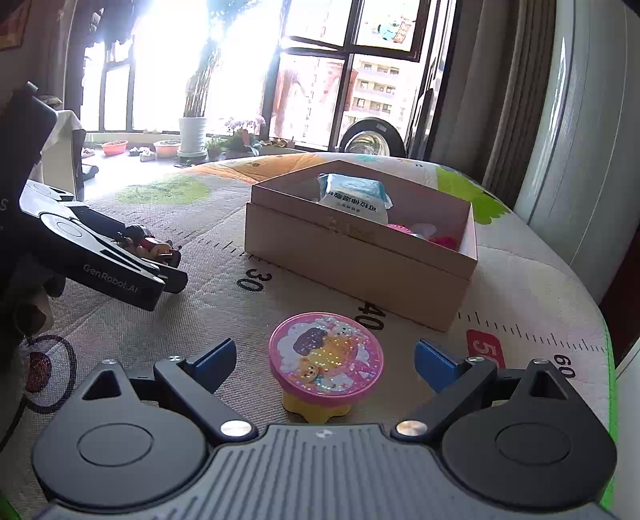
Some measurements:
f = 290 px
Point (181, 289) — depth?
Options: 92 cm | 44 cm | 21 cm
Answer: 21 cm
Is point (110, 164) out past 510 cm from the camera?
Options: Yes | No
Answer: No
So how much further back is point (299, 235) than point (203, 301), then?
Options: 2 cm | 6 cm | 3 cm | 1 cm
Answer: 3 cm
What's the range from the camera to point (314, 327)?
Options: 20 cm | 13 cm | 9 cm
Answer: 13 cm
What is the distance between point (75, 247) and point (181, 289), measured point to point?
Options: 10 cm | 18 cm
Answer: 10 cm
depth of point (75, 247)
Options: 22 cm | 11 cm
Answer: 11 cm
Estimate depth: point (212, 358).
Options: 10 cm | 16 cm
Answer: 10 cm
